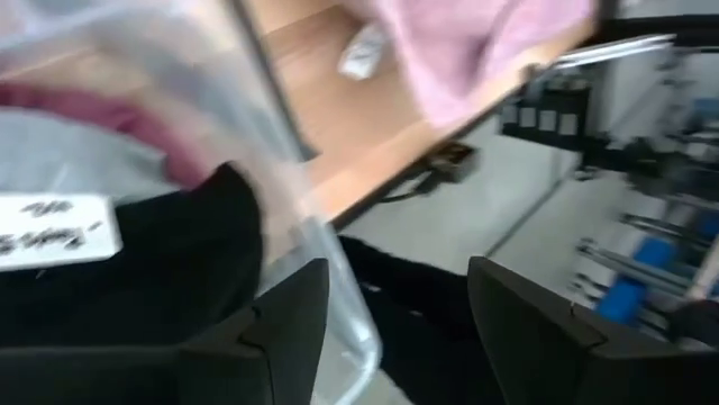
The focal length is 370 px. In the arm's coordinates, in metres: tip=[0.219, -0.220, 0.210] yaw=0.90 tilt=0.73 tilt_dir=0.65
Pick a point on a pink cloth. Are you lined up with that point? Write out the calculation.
Pink cloth: pixel (461, 38)
Going straight down, the gripper lands at: (173, 117)
Offset right in the picture ≈ 0.216 m
Offset up in the picture ≈ 0.044 m
Picture right, in the arm's axes = (cos(yaw), sin(yaw)) = (cos(0.90), sin(0.90)) = (0.622, 0.783)
Picture up, in the arm's axes = (-sin(yaw), cos(yaw)) = (-0.783, 0.622)
Move = offset right · picture right + offset up · picture up = 0.216 · (0.622, 0.783) + 0.044 · (-0.783, 0.622) = (0.100, 0.196) m
Goal = tip + move = (0.219, -0.220) + (0.100, 0.196) = (0.319, -0.024) m
Length of the move = √(0.100² + 0.196²) = 0.220 m
Lined up (within 0.02 m)? 0.220 ≥ 0.02, so no
